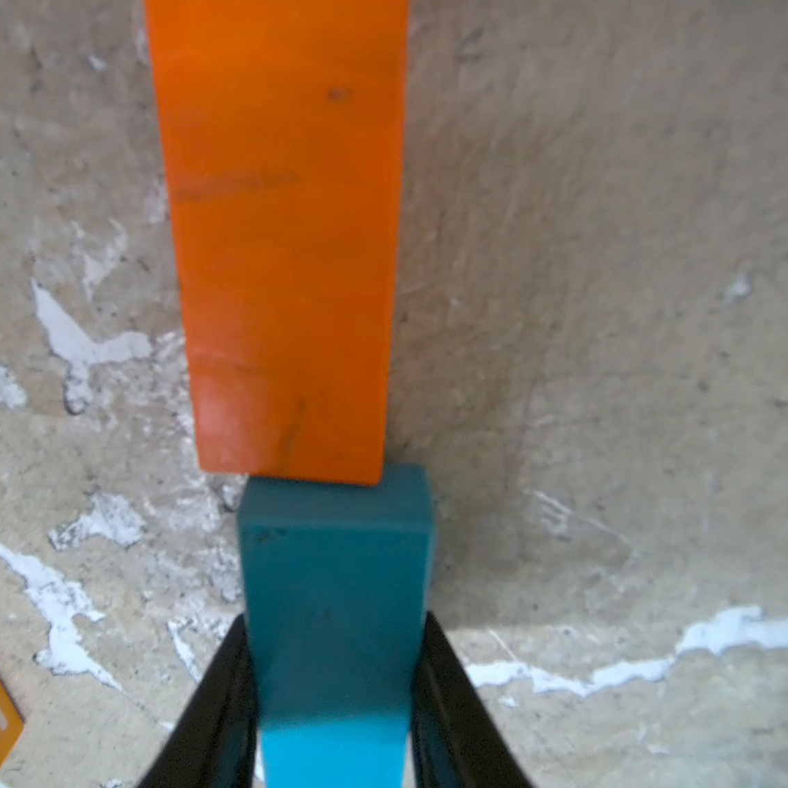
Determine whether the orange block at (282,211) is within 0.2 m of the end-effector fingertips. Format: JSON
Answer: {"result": true}
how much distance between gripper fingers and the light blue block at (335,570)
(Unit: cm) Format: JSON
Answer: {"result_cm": 3.3}
